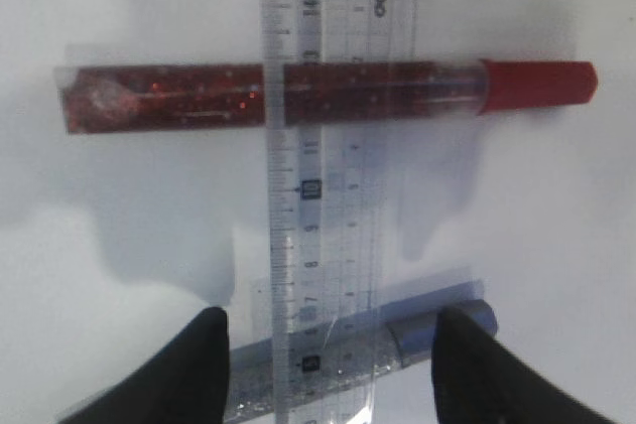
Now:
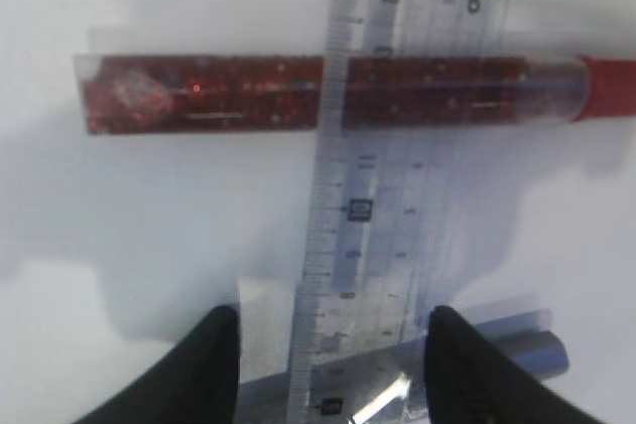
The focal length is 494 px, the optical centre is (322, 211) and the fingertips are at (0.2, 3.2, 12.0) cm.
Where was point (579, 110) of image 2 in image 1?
[481, 105]
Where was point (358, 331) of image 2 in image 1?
[324, 294]
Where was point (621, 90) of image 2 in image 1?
[515, 87]
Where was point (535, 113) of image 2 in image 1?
[445, 108]
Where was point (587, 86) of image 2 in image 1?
[487, 85]
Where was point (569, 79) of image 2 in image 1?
[472, 79]
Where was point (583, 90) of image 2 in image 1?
[484, 88]
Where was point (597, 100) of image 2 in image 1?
[496, 96]
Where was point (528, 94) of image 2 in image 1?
[438, 92]
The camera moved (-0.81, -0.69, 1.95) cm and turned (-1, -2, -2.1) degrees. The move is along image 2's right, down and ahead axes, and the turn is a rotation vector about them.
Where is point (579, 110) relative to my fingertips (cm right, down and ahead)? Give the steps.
Match in image 1: (481, 105)
Lens distortion: small
Corrected for the turn = (481, 105) rotated by (1, 2, 2.1) degrees = (505, 101)
Parallax in x = 505 - 579 = -74 px
Pixels from centre = 505 - 322 = 183 px
Depth = (focal length × move right - pixels from centre × move ahead) / parallax = (494 × (-0.81) - 183 × 1.95) / (-74) = (-400.14 - 356.85) / (-74) = -756.99 / (-74) = 10.2 cm
Right of the camera = (x - centre x) × depth / focal length = (579 - 322) × 10.2 / 494 = 5.3 cm
Down from the camera = (y - centre y) × depth / focal length = (110 - 211) × 10.2 / 494 = -2.1 cm
From the fingertips = (right, down, depth) - fingertips = (5.3, -2.1, 10.2) - (0.2, 3.2, 12.0) = (5.1, -5.3, -1.8) cm
If I closed now, would that point be between the fingertips? no
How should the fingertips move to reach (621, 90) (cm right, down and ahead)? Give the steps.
Match in image 1: (515, 87)
Lens distortion: small
Corrected for the turn = (515, 87) rotated by (1, 2, 2.1) degrees = (541, 84)
Parallax in x = 541 - 621 = -80 px
Pixels from centre = 541 - 322 = 219 px
Depth = (focal length × move right - pixels from centre × move ahead) / parallax = (494 × (-0.81) - 219 × 1.95) / (-80) = (-400.14 - 427.05) / (-80) = -827.19 / (-80) = 10.3 cm
Right of the camera = (x - centre x) × depth / focal length = (621 - 322) × 10.3 / 494 = 6.2 cm
Down from the camera = (y - centre y) × depth / focal length = (90 - 211) × 10.3 / 494 = -2.5 cm
From the fingertips = (right, down, depth) - fingertips = (6.2, -2.5, 10.3) - (0.2, 3.2, 12.0) = (6.0, -5.7, -1.7) cm
If I closed now, would that point be between the fingertips? no
